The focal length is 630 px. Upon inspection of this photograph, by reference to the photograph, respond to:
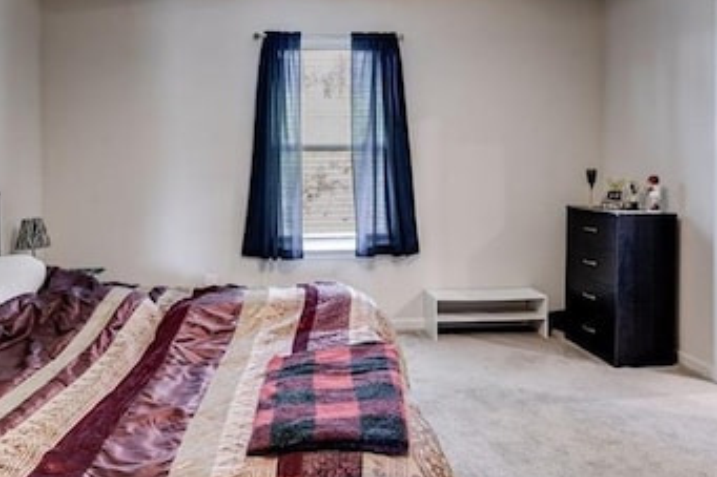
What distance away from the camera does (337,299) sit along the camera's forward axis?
10.4ft

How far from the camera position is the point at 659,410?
3.56 m

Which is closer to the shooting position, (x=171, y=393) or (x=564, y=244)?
(x=171, y=393)

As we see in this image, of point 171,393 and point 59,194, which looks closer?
point 171,393

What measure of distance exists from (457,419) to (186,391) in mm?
1622

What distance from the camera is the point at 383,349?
99.8 inches

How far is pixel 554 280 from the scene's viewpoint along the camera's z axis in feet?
17.1

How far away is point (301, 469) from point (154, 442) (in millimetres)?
464

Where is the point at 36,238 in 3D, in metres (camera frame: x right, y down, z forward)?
(-2.08, -0.01, 3.98)

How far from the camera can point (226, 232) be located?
476 centimetres

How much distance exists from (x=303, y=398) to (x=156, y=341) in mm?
981

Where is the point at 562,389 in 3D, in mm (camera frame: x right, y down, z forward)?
(1153, 842, 3837)

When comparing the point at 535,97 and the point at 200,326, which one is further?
the point at 535,97

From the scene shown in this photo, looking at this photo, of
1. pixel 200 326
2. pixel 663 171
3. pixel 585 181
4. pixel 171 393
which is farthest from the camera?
pixel 585 181

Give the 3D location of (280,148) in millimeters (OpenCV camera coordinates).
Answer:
(-590, -686, 4665)

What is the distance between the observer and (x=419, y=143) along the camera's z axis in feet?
16.1

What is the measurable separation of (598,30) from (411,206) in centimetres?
208

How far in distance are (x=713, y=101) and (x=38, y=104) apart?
4481 mm

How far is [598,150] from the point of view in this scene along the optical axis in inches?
203

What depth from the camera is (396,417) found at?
1.88 m

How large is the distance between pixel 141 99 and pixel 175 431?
3.26m

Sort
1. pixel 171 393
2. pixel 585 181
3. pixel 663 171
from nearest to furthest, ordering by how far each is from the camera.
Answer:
pixel 171 393 < pixel 663 171 < pixel 585 181

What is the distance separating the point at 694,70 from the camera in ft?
13.0
